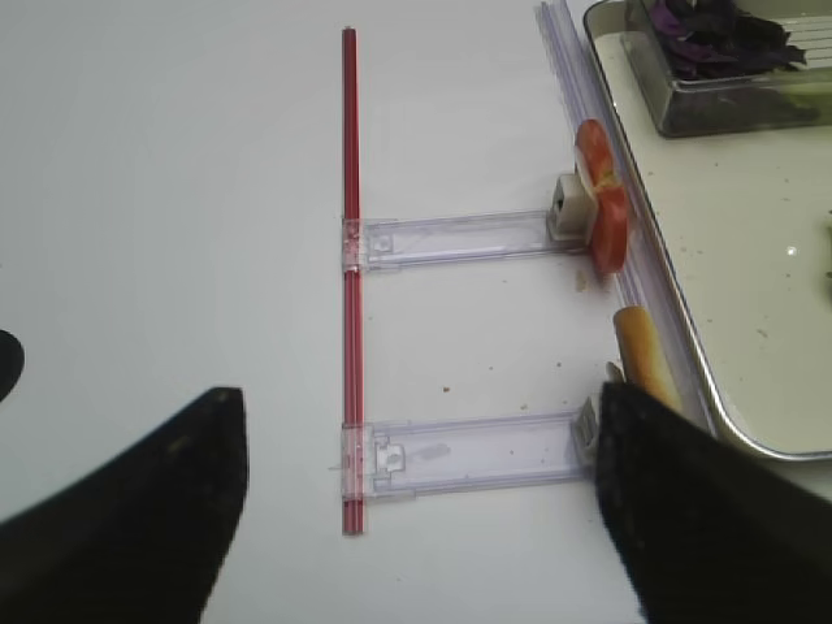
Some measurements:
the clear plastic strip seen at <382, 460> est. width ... 35 mm
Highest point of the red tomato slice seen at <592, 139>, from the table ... 64 mm
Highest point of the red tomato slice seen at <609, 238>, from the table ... 60 mm
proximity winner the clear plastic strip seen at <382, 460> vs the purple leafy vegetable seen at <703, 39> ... the clear plastic strip
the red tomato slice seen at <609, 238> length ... 48 mm
